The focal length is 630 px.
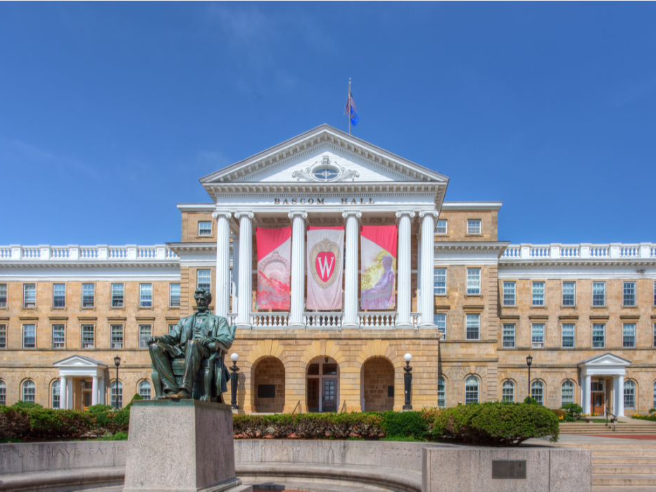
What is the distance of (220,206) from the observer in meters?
39.1

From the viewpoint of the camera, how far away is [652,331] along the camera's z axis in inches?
1945

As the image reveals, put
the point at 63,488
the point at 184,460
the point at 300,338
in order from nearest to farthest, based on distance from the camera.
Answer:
the point at 184,460
the point at 63,488
the point at 300,338

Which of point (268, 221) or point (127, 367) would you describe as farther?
point (127, 367)

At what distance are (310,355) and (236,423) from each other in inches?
686

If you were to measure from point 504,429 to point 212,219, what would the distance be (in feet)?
129

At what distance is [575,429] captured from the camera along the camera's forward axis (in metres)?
35.7

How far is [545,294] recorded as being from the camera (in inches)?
1980

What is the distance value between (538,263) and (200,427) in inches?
1744

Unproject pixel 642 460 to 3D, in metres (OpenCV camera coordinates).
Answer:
(9.15, 6.24, 18.40)

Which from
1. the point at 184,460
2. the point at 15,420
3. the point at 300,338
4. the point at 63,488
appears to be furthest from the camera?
the point at 300,338

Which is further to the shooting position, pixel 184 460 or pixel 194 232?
pixel 194 232

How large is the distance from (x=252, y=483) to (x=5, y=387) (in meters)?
44.6

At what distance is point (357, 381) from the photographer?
36.8 meters

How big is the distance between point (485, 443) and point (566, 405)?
99.8 ft

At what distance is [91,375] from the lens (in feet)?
163

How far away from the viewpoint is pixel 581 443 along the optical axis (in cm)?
2234

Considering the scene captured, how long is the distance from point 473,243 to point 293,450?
111 feet

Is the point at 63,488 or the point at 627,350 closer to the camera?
the point at 63,488

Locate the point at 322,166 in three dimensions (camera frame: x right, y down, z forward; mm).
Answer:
(-370, -4927, 39187)

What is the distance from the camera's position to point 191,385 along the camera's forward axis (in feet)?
34.4

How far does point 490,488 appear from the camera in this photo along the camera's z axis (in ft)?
37.4

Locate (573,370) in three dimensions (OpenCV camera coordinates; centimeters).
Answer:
(1890, 960, 4877)
